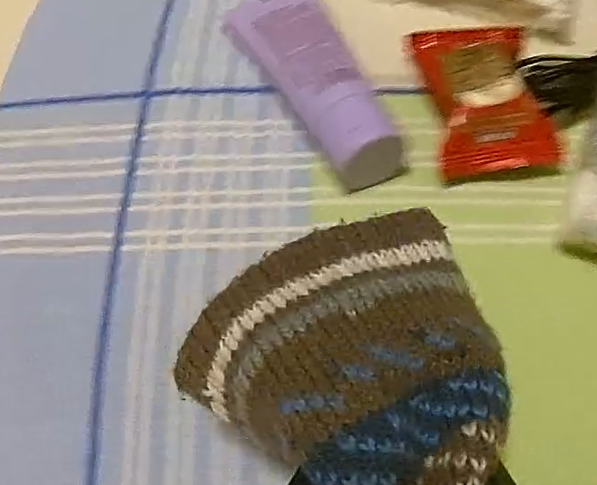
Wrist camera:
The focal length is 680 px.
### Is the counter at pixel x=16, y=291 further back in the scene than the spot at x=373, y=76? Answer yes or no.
no

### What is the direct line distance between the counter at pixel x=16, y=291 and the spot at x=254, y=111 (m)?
approx 0.118 m

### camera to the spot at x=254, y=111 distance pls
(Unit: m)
About 0.276 m.

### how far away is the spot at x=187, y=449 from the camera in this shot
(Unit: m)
It's 0.205 m away.

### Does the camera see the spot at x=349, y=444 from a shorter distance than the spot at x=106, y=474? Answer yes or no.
yes

